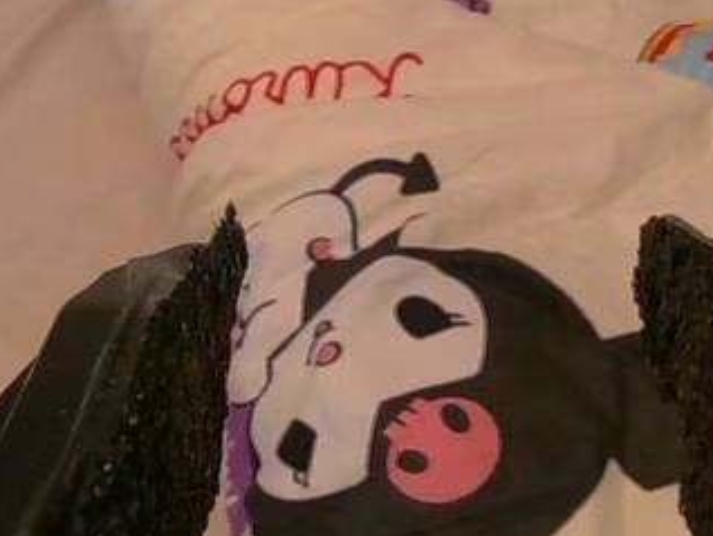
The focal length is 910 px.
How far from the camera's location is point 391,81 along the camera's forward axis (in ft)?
1.510

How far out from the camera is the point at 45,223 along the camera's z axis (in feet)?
1.856

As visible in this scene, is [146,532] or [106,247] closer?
[146,532]

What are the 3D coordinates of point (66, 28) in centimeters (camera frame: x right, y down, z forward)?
(-23.4, -19.2, 71.5)

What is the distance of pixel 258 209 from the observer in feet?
1.342

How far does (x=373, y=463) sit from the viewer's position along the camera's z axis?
316mm

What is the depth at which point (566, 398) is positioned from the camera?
0.321 metres

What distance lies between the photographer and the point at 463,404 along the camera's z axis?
321 millimetres

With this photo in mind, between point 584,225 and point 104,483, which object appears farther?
point 584,225

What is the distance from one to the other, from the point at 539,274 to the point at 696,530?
0.870 feet

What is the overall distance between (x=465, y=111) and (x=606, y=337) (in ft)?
0.458

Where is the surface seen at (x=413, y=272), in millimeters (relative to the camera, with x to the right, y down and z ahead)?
(22, 2, 359)

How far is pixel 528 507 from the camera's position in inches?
11.75

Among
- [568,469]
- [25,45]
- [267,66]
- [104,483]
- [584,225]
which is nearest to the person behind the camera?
[104,483]

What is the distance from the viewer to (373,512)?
307mm

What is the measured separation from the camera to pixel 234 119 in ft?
1.520

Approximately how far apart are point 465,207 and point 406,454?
11.5 centimetres

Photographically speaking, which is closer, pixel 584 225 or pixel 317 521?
pixel 317 521

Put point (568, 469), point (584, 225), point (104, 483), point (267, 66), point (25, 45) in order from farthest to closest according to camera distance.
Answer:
1. point (25, 45)
2. point (267, 66)
3. point (584, 225)
4. point (568, 469)
5. point (104, 483)

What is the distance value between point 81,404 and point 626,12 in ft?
1.957

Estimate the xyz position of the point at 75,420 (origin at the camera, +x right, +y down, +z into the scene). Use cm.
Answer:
(-2.1, 1.1, 6.8)

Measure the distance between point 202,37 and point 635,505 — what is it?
13.66 inches

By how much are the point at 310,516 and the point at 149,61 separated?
13.29 inches
